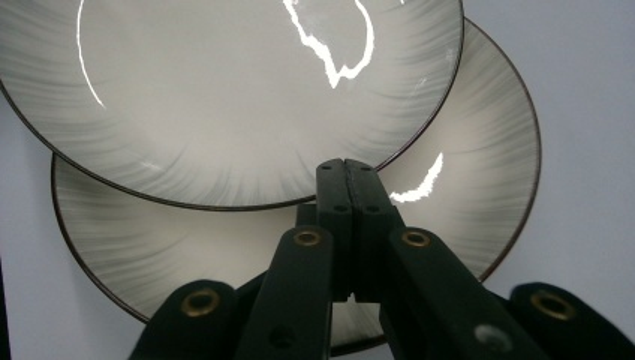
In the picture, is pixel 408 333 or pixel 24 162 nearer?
pixel 408 333

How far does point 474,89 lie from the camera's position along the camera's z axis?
0.138 m

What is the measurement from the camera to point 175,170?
0.434ft

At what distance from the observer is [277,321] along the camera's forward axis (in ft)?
0.162

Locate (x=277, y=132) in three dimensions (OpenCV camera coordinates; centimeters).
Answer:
(-1.8, -2.2, 15.2)

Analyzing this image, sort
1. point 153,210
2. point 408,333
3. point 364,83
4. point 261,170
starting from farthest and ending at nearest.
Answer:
point 364,83 → point 261,170 → point 153,210 → point 408,333

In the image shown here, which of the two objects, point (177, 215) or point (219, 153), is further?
point (219, 153)

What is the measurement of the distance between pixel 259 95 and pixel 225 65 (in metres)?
0.028

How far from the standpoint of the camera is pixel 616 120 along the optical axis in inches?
6.59

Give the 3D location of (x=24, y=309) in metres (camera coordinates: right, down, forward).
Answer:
(-0.113, 0.050, 0.125)

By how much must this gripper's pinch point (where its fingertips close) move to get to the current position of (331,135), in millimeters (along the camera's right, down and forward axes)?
(-2, -27, 37)

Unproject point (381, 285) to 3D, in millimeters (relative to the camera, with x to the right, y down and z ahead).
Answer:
(15, 25, 77)

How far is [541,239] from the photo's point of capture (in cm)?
13.6

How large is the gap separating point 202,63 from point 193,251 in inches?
4.26

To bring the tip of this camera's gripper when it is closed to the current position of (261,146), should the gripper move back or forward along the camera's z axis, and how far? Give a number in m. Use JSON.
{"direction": "forward", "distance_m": 0.034}

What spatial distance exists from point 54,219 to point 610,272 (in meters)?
0.234

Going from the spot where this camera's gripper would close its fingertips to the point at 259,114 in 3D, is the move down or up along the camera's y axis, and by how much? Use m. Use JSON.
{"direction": "up", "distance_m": 0.038}

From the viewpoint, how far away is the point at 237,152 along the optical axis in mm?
144

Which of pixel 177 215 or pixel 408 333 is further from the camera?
pixel 177 215

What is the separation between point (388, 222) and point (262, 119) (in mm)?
102

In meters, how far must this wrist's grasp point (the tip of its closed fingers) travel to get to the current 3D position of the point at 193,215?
0.054

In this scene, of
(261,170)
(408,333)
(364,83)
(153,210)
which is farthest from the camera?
(364,83)

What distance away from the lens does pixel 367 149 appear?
0.136m

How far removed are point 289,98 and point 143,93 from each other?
0.072m

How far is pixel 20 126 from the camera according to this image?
0.176 m

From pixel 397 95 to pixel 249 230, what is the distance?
0.088m

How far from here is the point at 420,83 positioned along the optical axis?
0.460ft
